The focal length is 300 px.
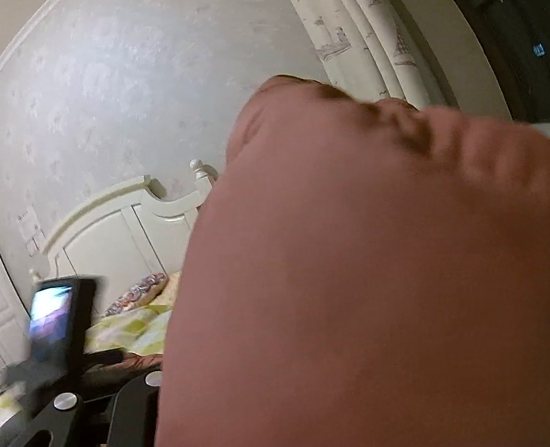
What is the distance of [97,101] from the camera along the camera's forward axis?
135.4 centimetres

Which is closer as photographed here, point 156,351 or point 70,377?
point 70,377

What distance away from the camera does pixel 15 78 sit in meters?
1.36

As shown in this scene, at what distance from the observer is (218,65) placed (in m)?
1.26

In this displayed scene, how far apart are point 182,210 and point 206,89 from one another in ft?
1.94

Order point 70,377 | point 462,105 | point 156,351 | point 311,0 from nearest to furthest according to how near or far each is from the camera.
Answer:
point 70,377, point 156,351, point 462,105, point 311,0

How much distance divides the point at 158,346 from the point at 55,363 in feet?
1.40

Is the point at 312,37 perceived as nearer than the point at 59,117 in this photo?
Yes

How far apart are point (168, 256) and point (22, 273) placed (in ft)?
4.60

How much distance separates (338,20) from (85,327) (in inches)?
44.30

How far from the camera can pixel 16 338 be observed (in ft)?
4.97

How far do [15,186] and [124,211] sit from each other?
108.0 cm

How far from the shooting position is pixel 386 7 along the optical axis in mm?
521

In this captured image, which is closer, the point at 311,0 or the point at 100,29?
the point at 311,0

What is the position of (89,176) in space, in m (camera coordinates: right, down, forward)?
(-1.033, -0.286, 1.450)

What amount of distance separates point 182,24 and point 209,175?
0.81 m

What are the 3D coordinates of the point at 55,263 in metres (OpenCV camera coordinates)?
(-1.385, 0.228, 1.535)

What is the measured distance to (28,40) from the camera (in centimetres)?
129.6

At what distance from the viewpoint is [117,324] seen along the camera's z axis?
0.66 m

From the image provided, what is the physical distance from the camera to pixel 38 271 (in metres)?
1.64

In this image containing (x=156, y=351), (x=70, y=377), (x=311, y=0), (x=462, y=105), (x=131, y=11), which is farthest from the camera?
(x=131, y=11)

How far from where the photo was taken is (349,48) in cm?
90.0

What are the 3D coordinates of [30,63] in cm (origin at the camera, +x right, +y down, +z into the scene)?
(-161.9, -117.0, 133.3)
